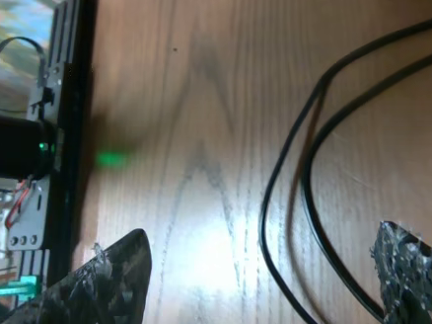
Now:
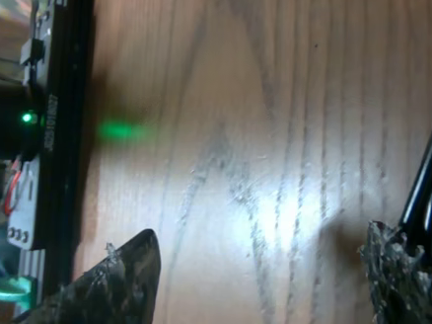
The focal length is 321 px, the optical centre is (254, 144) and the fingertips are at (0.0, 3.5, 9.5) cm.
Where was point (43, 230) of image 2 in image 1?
[50, 233]
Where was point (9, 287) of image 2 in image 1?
[11, 286]
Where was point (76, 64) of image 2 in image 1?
[76, 108]
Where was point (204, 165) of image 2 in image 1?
[189, 181]
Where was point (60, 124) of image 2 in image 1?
[65, 152]
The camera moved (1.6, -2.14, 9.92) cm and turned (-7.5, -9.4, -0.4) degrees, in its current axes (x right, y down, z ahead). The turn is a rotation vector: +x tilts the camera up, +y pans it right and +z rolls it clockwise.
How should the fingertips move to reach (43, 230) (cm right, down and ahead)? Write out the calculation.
Match in image 1: (50, 233)
Lens distortion: small
With the camera's turn undone = (50, 233) rotated by (7.5, 9.4, 0.4) degrees = (121, 183)
Parallax in x = 121 - 43 = 78 px
Pixels from centre = 121 - 254 = -133 px
Depth = (focal length * move right - pixels from centre * move ahead) / parallax = (321 * 1.6 - (-133) * 9.92) / 78 = (513.6 - (-1319.36)) / 78 = 1832.96 / 78 = 23.5 cm
Right of the camera: about -15.6 cm
Down from the camera: about 6.4 cm
Offset = (right, down, depth) - fingertips = (-15.6, 6.4, 23.5) - (0.0, 3.5, 9.5) = (-15.6, 2.9, 14.0) cm
Between the fingers? no
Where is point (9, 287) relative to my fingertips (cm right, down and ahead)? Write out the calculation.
Match in image 1: (11, 286)
Lens distortion: small
With the camera's turn undone = (11, 286) rotated by (7.5, 9.4, 0.4) degrees = (93, 226)
Parallax in x = 93 - 9 = 84 px
Pixels from centre = 93 - 254 = -161 px
Depth = (focal length * move right - pixels from centre * move ahead) / parallax = (321 * 1.6 - (-161) * 9.92) / 84 = (513.6 - (-1597.12)) / 84 = 2110.72 / 84 = 25.1 cm
Right of the camera: about -19.4 cm
Down from the camera: about 11.3 cm
Offset = (right, down, depth) - fingertips = (-19.4, 11.3, 25.1) - (0.0, 3.5, 9.5) = (-19.4, 7.8, 15.6) cm
Between the fingers? no
